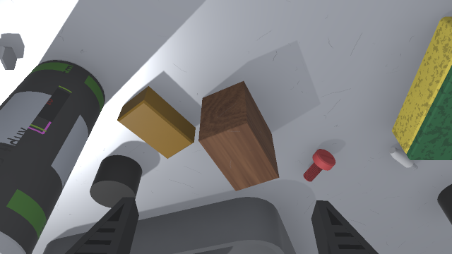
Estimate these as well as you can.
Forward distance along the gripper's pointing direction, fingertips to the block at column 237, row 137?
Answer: Around 71 millimeters
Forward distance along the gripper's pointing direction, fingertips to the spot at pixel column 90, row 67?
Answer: Around 118 millimeters
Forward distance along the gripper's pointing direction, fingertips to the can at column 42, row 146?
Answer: Around 37 millimeters
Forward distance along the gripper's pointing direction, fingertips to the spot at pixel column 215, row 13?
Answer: Around 119 millimeters
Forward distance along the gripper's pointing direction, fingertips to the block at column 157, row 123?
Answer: Around 99 millimeters
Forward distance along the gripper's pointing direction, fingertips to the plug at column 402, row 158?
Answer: Around 115 millimeters
